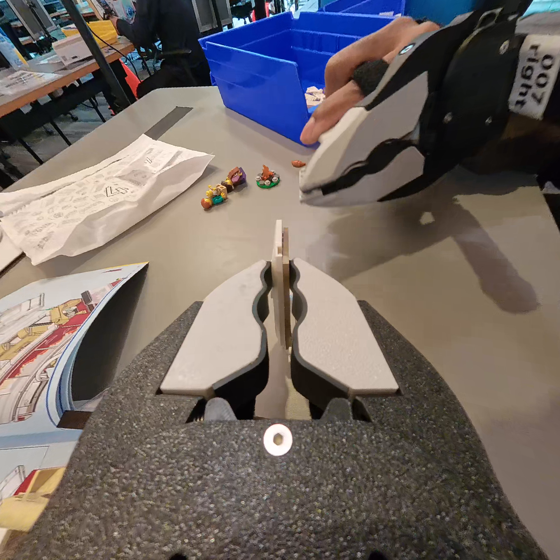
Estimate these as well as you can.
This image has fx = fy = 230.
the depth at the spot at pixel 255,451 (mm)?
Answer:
48 mm
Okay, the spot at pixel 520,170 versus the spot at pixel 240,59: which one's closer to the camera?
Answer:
the spot at pixel 520,170
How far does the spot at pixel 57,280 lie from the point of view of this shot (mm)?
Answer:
248 mm
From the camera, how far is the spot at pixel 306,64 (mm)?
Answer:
501 mm
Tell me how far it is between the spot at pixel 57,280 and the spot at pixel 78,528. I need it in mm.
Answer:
294 mm
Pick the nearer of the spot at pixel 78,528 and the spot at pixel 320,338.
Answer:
the spot at pixel 78,528
